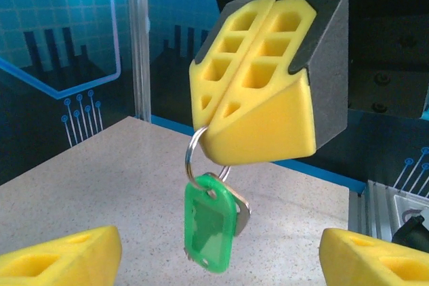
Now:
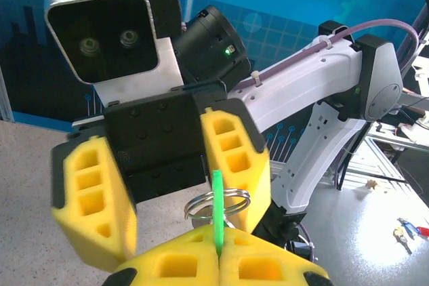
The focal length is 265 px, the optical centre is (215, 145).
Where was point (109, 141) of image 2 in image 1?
moved
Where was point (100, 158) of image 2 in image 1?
moved
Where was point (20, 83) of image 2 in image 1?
[161, 91]
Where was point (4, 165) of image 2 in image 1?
[140, 155]
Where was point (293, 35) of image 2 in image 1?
out of view
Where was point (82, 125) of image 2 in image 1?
moved
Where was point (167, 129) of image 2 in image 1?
moved
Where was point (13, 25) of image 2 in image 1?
[164, 41]
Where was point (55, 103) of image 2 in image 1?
[184, 109]
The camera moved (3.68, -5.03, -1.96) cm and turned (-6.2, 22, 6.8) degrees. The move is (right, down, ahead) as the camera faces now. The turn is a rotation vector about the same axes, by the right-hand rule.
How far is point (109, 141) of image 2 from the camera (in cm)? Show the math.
Match in image 1: it moved, so can't triangulate
Depth ≈ 14.3 cm
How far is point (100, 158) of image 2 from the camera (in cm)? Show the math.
Match in image 1: it moved, so can't triangulate
Depth ≈ 12.2 cm
